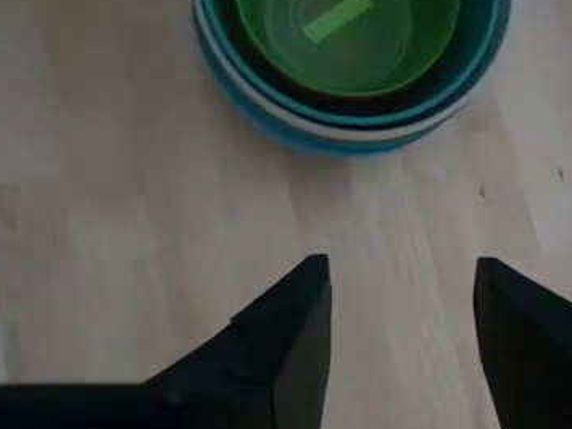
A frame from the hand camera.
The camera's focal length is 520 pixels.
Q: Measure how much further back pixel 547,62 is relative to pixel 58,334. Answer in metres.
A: 0.087 metres.
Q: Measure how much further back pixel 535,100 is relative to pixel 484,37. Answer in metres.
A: 0.129 metres.
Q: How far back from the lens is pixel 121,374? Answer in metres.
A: 0.308 metres.
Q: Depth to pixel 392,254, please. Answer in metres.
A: 0.345 metres.
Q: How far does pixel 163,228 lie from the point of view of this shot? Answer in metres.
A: 0.325 metres.
